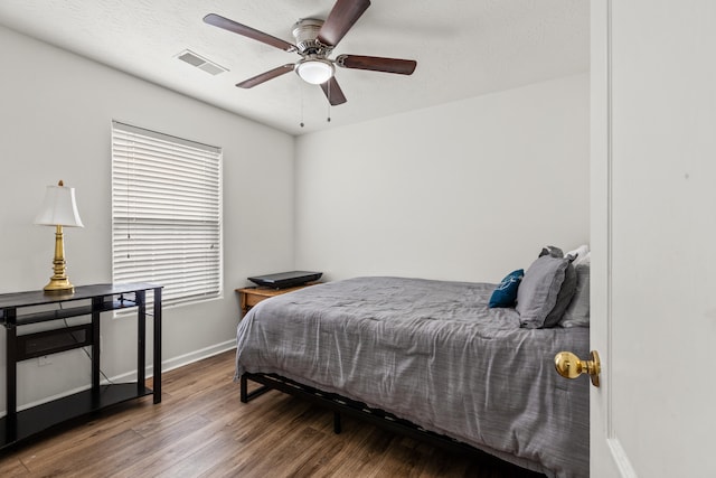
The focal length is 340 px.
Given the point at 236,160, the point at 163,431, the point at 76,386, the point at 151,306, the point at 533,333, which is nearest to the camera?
the point at 533,333

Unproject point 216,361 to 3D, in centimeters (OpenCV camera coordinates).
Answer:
(-141, 122, 336)

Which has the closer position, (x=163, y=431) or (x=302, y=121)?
(x=163, y=431)

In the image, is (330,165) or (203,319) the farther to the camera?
(330,165)

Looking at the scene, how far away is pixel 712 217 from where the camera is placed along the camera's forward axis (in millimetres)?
321

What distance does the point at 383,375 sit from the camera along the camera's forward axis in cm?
182

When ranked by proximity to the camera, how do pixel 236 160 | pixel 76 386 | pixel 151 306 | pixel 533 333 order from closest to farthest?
pixel 533 333
pixel 76 386
pixel 151 306
pixel 236 160

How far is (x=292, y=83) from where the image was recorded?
2.98 m

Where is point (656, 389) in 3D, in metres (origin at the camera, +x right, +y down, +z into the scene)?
(0.39, 0.20, 0.44)

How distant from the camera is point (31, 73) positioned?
231 cm

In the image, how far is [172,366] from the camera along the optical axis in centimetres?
315

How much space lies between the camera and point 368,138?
3982 mm

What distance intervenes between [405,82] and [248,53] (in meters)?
1.32

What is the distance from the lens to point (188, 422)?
223 centimetres

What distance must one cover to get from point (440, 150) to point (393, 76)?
3.24 ft

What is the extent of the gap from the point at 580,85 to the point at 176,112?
3.60m

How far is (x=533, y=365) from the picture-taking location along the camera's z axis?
1.45 m

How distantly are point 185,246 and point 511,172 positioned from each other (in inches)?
127

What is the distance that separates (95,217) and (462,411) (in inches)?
115

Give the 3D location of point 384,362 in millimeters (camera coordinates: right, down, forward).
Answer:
(143, 668, 1830)

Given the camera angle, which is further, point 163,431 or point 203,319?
point 203,319

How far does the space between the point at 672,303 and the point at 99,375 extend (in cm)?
331

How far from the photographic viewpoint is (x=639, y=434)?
1.62 feet
